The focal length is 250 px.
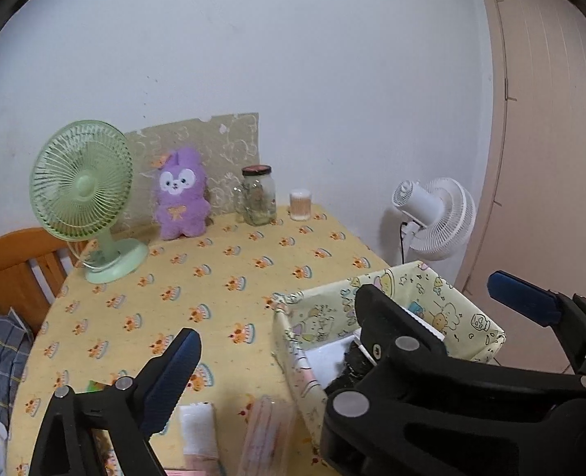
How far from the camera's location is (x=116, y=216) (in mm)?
399

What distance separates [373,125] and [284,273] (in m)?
0.57

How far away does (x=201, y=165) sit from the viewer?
0.58 m

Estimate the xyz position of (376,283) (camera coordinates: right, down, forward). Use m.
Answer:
(0.093, 0.050, 0.268)

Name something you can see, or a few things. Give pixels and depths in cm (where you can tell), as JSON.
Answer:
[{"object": "green desk fan", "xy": [86, 196], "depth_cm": 30.9}, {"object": "folded white cloth", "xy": [197, 429], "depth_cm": 17.6}, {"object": "purple plush rabbit", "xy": [181, 196], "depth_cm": 54.1}, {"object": "pinkish clear-wrapped packet", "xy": [266, 445]}, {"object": "yellow patterned tablecloth", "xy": [221, 269], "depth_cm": 45.3}, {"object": "glass jar", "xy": [259, 196]}]

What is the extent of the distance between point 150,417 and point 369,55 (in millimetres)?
887

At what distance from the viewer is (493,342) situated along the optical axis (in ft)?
0.55

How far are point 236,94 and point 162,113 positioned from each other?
0.20 m

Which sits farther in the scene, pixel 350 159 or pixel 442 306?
pixel 350 159

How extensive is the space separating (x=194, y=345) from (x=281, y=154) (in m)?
0.64

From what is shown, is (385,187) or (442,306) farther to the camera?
(385,187)

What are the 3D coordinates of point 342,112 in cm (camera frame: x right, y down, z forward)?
(14.4, -37.5, 67.5)

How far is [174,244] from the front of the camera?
546 millimetres

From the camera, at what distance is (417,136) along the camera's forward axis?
786 millimetres

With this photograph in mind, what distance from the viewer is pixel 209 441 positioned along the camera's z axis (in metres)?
0.17

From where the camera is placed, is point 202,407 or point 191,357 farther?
point 202,407

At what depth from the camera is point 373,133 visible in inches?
28.85

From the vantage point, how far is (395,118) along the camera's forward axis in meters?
0.73
